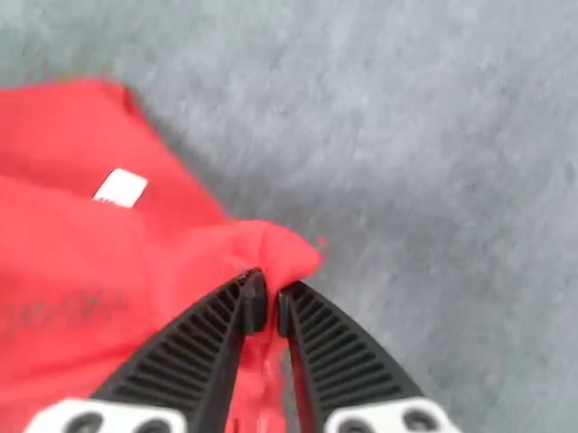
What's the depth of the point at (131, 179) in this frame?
0.207 m.
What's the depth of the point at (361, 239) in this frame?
0.244 m.
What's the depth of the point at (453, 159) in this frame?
0.248 m.
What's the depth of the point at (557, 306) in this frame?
0.266 m.
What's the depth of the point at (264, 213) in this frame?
0.234 m.
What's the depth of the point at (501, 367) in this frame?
0.264 m.
